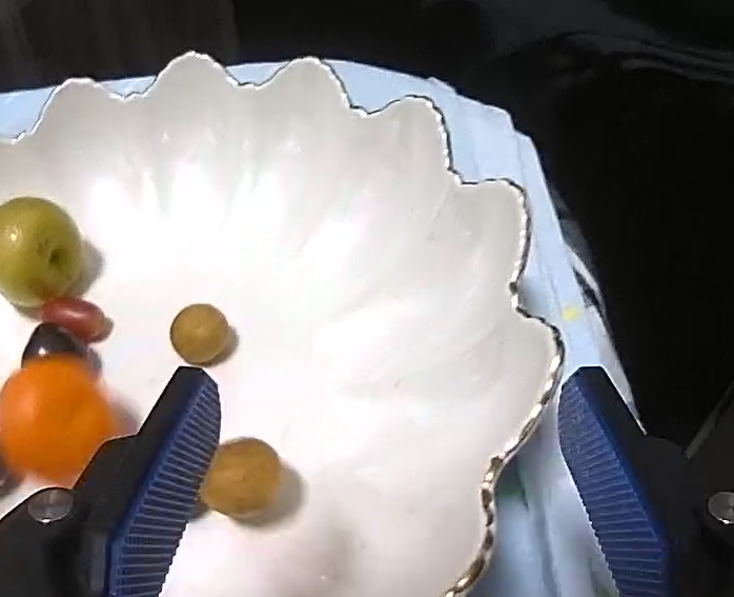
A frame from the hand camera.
### checking depth order, the surface at (705,127) or the surface at (449,226) nearer the camera?
surface at (449,226)

### What's the distance from my viewpoint to the surface at (358,67) in m? Leave out the unit.
0.388

### From where the camera is, is the surface at (452,369) the more distant one compared to the surface at (557,262)?
No.

### the depth at the surface at (140,152) in m? Leave out the unit.
0.291

### the depth at the surface at (203,565) in m? Leave out the unit.
0.194

### Estimate, in the real 3D scene, the distance from the surface at (140,152) to the surface at (557,262). Give it in m. Leave out the unit.
0.200

